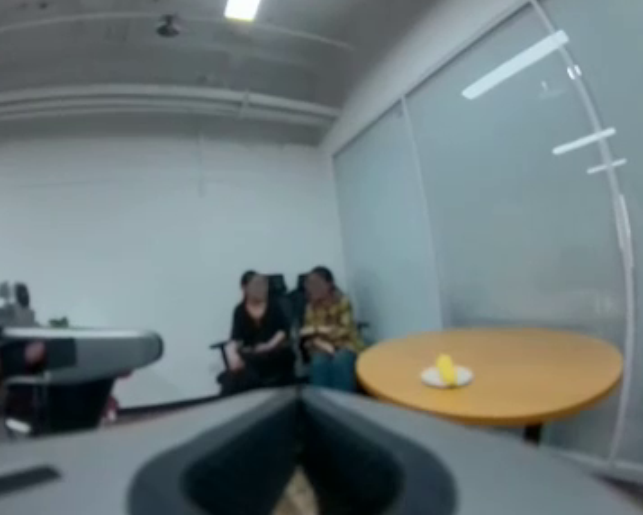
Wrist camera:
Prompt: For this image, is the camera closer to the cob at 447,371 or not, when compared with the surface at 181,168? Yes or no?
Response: Yes

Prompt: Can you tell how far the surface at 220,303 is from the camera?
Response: The depth is 240.0 cm.

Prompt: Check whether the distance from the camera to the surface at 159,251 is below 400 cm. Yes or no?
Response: Yes

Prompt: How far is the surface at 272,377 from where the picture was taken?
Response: Looks like 181.0 cm.

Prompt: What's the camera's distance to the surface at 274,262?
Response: It's 267.3 cm away.

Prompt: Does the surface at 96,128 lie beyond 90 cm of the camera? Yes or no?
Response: Yes

